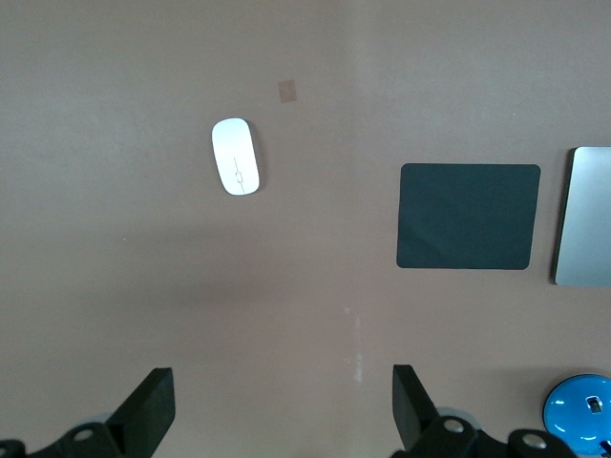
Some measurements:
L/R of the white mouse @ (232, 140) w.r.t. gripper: Left.
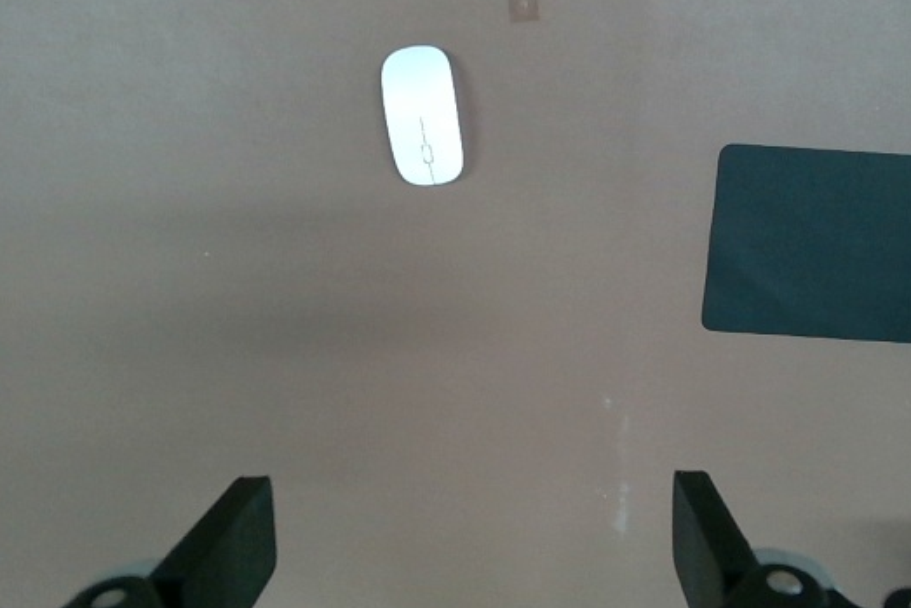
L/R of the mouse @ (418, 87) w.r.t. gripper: Left.
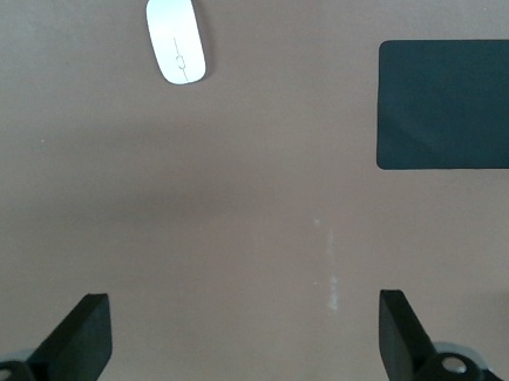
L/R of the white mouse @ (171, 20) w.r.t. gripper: Left.
